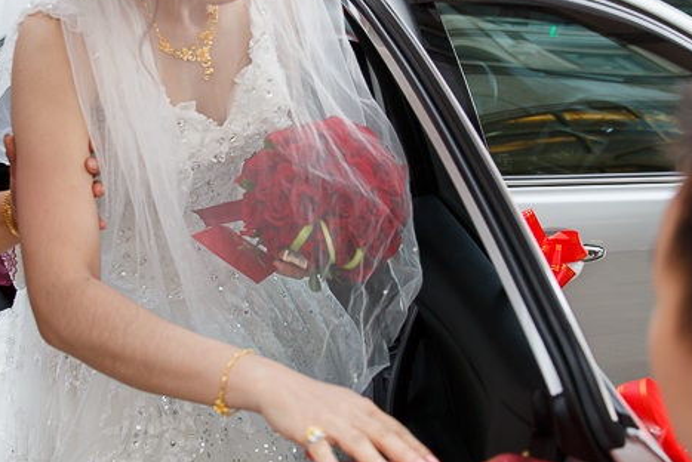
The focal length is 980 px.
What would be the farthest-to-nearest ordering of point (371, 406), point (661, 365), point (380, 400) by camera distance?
point (380, 400), point (371, 406), point (661, 365)

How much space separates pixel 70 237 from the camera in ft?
4.39

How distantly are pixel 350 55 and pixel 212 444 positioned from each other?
2.41 ft

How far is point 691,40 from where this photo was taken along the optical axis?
2.52 metres

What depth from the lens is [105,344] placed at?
130cm

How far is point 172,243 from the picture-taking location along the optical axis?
155cm

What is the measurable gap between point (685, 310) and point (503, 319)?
2.62 feet

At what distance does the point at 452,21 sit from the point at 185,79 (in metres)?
1.14

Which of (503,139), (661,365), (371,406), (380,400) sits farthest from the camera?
(503,139)

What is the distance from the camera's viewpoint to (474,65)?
2.60 metres

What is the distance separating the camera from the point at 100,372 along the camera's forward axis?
57.7 inches

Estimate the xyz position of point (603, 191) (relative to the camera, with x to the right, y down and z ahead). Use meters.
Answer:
(0.65, -0.10, 2.55)

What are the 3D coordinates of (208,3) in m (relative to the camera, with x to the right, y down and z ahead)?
(-0.23, -0.37, 1.60)

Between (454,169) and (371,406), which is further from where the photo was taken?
(454,169)

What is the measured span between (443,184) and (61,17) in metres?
0.80

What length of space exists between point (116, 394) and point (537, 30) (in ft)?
5.26

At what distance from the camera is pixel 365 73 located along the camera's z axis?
85.2 inches

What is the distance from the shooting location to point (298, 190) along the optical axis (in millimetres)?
1503

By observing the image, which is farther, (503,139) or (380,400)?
(503,139)

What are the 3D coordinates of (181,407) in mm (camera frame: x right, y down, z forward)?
(-268, 287, 1592)

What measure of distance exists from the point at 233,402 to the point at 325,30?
0.79m

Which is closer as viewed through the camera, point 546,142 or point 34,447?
point 34,447

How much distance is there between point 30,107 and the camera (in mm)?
1415
